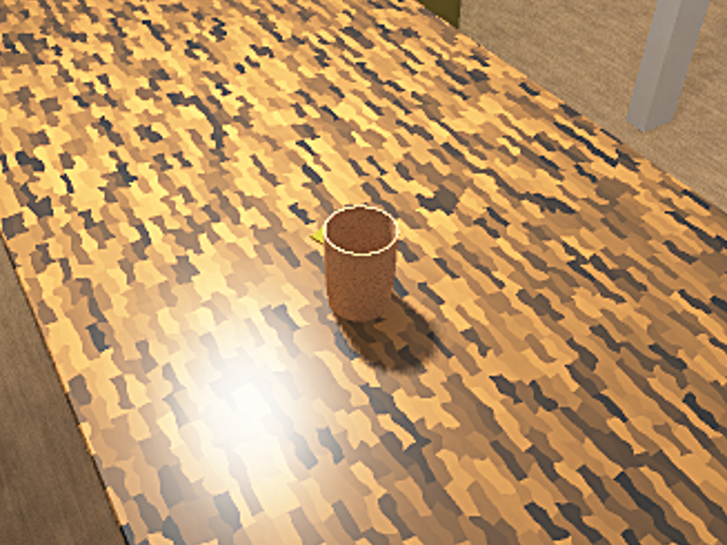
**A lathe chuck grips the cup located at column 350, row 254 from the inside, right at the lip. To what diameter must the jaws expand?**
about 6.6 centimeters

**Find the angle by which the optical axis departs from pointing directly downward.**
about 46 degrees

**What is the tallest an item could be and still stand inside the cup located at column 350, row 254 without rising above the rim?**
about 8.5 centimeters

